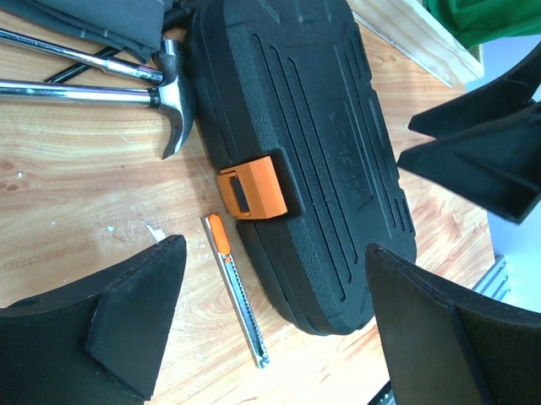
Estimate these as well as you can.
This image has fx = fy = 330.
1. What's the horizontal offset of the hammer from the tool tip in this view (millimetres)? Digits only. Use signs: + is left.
66
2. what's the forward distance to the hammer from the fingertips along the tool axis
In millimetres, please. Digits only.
101
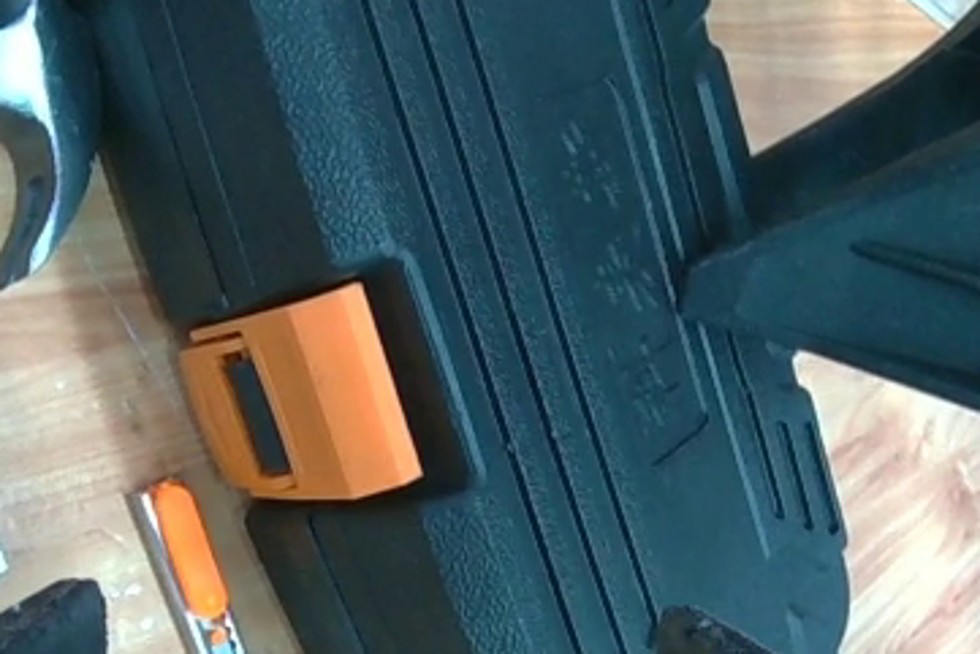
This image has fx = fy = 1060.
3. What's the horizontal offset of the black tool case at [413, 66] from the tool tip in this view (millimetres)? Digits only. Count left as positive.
-4
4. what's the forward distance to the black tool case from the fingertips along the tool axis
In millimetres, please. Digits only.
92
